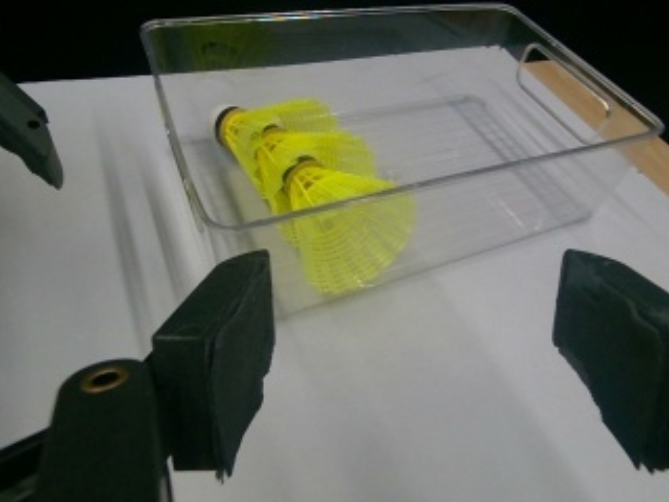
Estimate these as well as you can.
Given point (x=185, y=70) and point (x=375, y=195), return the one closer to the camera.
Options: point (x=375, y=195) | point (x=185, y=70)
point (x=375, y=195)
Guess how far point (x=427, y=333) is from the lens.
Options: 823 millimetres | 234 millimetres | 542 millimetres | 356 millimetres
234 millimetres
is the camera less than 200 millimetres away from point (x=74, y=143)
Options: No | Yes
No
